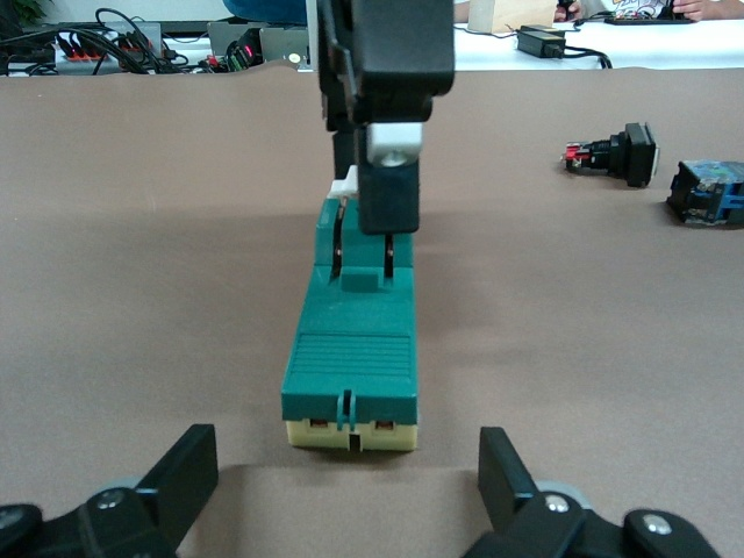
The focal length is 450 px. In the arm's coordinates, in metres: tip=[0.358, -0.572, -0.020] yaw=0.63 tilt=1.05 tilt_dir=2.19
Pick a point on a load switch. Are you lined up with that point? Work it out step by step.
Load switch: pixel (348, 348)
Where the gripper would land, going straight down: (347, 454)
Offset right in the image: about 0.002 m
Offset up in the image: about 0.015 m
Image right, in the arm's axes = (cos(yaw), sin(yaw)) = (cos(0.63), sin(0.63)) = (0.808, 0.589)
Image up, in the arm's axes = (-sin(yaw), cos(yaw)) = (-0.589, 0.808)
Move = offset right * image right + offset up * image up = 0.002 * (0.808, 0.589) + 0.015 * (-0.589, 0.808) = (-0.007, 0.013) m
New position = tip + move = (0.358, -0.572) + (-0.007, 0.013) = (0.351, -0.559) m
Distance to move = sqrt((-0.007)^2 + 0.013^2) = 0.015 m
Lined up (within 0.02 m)? 0.015 < 0.02, so yes
